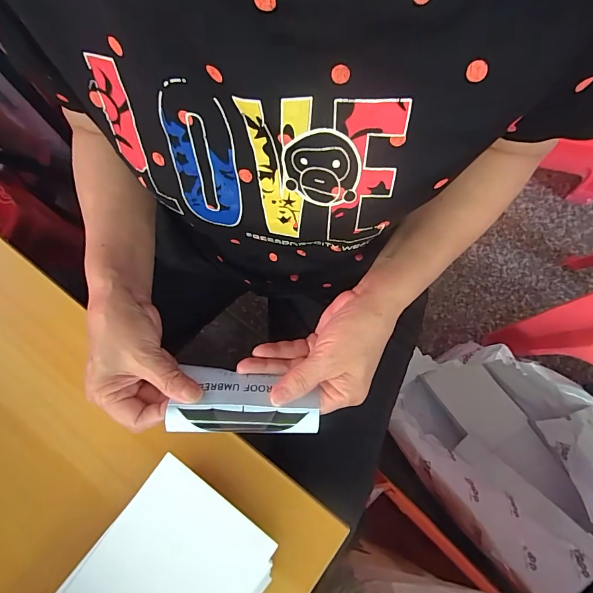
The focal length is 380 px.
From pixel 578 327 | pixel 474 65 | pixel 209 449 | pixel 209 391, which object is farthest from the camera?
pixel 578 327

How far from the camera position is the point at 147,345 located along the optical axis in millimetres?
297

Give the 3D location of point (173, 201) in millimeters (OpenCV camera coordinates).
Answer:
(-97, -74, 296)

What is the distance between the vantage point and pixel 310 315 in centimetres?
46.1

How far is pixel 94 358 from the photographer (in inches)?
11.44

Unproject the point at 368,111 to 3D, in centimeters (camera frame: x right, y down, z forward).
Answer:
(3.9, -9.9, 20.2)

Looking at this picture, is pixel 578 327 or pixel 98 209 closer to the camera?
pixel 98 209

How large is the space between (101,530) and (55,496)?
0.061m

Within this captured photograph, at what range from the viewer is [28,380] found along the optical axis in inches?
14.98

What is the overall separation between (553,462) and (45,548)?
0.853 m

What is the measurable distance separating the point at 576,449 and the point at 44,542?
841mm

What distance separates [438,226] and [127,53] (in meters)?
0.248

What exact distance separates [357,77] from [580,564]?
0.822 meters

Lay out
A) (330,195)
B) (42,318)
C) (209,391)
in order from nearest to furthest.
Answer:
(330,195), (209,391), (42,318)

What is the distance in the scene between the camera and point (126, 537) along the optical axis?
315 mm

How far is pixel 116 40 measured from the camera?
0.203 meters

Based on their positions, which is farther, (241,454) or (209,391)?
(241,454)

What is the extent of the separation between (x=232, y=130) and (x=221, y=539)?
317 mm

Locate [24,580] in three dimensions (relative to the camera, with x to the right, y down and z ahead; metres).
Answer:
(-0.231, 0.241, 0.320)

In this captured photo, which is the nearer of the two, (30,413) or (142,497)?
(142,497)

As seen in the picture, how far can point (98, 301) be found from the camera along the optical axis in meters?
0.305

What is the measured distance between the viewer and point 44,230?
0.610m

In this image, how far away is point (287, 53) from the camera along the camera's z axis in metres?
0.178
